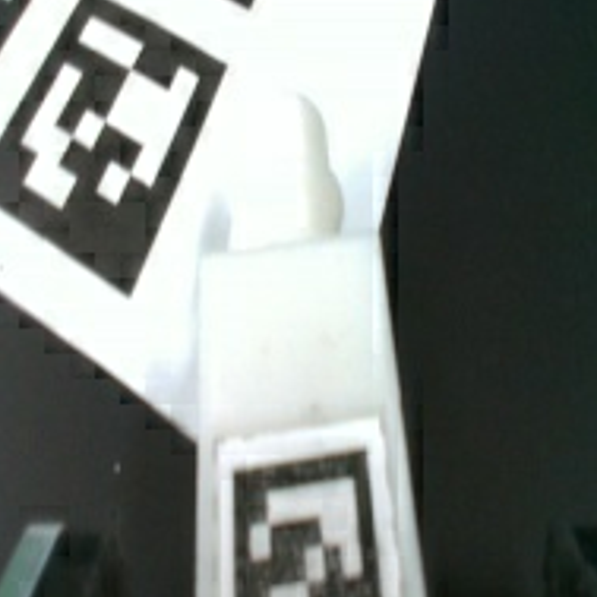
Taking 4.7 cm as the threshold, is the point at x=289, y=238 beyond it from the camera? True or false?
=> True
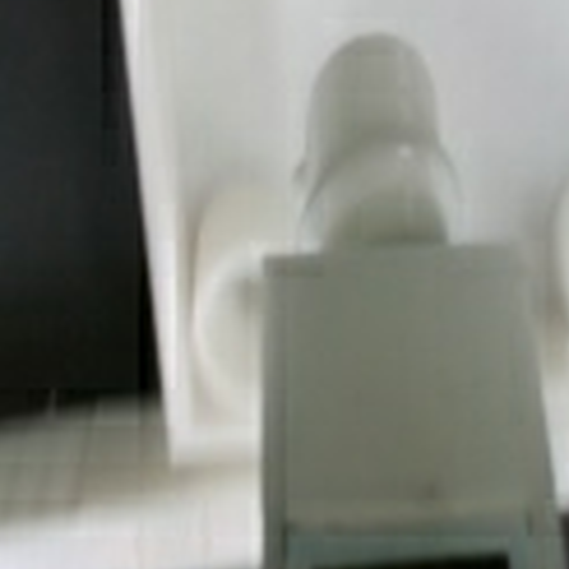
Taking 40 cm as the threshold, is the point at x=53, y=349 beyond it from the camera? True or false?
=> False
